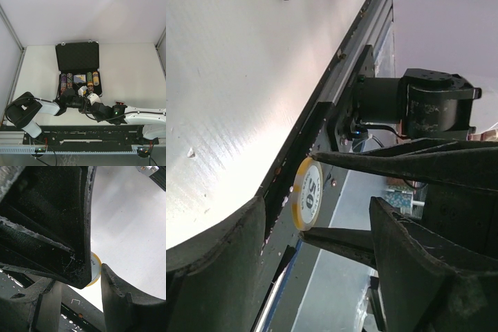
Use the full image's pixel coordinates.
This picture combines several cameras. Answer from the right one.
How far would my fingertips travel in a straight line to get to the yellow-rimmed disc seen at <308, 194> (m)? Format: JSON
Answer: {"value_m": 0.01}
